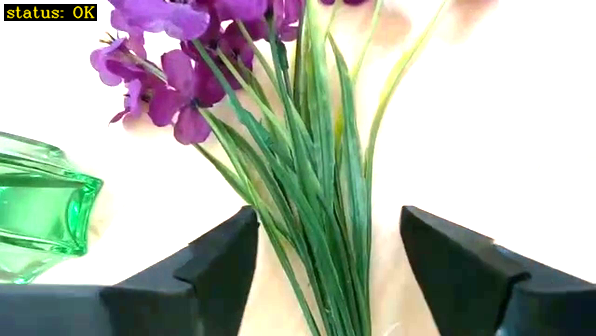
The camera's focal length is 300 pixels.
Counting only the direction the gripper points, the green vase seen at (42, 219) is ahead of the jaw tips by 1 centimeter.
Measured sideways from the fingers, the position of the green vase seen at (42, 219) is 12 centimeters left.
